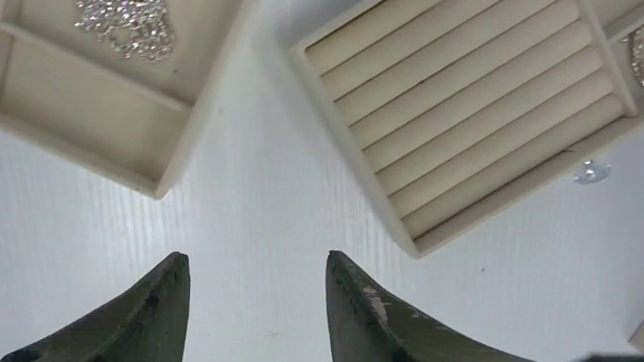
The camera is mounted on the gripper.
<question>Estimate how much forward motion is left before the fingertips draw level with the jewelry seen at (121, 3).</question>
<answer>16.0 cm</answer>
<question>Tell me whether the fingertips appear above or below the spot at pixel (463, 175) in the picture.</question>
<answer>below</answer>
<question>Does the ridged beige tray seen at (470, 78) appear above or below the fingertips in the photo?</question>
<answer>above</answer>
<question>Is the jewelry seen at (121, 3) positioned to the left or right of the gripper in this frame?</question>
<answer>left</answer>
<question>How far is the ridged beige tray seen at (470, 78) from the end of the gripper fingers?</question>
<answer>18.0 cm</answer>
